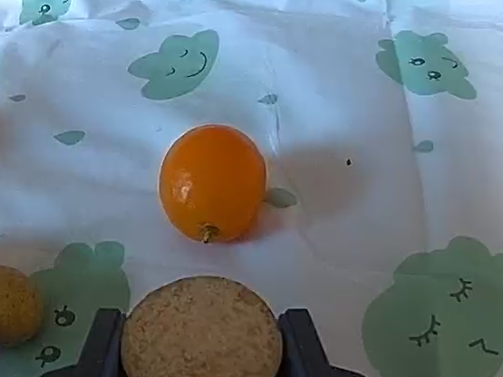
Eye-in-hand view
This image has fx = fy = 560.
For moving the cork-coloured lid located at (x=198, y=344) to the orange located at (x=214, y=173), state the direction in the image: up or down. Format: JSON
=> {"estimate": "up"}
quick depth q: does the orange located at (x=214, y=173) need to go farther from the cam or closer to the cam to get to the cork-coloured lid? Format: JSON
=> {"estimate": "closer"}
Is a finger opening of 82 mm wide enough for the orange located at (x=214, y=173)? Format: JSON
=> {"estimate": true}
